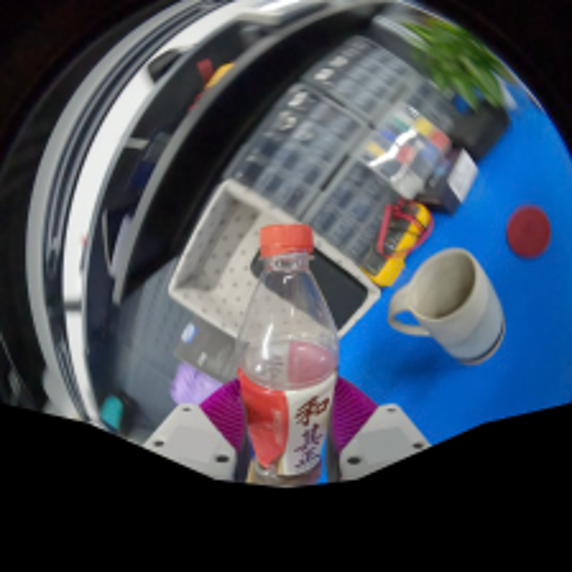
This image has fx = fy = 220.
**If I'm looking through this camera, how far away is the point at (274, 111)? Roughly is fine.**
Approximately 343 mm

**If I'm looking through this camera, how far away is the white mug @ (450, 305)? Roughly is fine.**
Approximately 186 mm

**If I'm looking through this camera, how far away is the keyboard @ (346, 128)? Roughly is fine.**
Approximately 359 mm

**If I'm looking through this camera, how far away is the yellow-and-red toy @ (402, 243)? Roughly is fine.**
Approximately 350 mm

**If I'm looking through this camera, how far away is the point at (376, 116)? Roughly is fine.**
Approximately 338 mm

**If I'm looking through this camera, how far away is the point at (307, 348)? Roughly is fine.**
Approximately 96 mm

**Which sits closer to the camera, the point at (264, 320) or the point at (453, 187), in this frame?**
The point at (264, 320)

